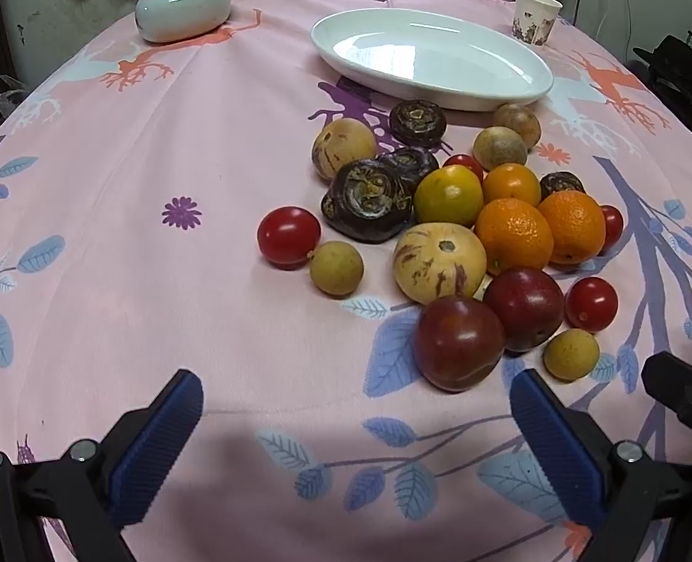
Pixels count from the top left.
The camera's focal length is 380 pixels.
From where the camera sits, does point (506, 504) lie nearer than point (241, 363)? True or false?
Answer: true
From where the camera sits, does the pale lidded jar @ (183, 7) lie nearer than the striped yellow melon @ (439, 261)? True or false?
Answer: false
How far are the pale lidded jar @ (183, 7) and the striped yellow melon @ (439, 261) from each other? (Unit: m) A rough figure will do.
Answer: Going straight from the pale lidded jar @ (183, 7) to the striped yellow melon @ (439, 261) covers 0.46 m.
Can you tell if point (436, 214) is more than 0.4 m away from the camera? True or false?
Answer: false
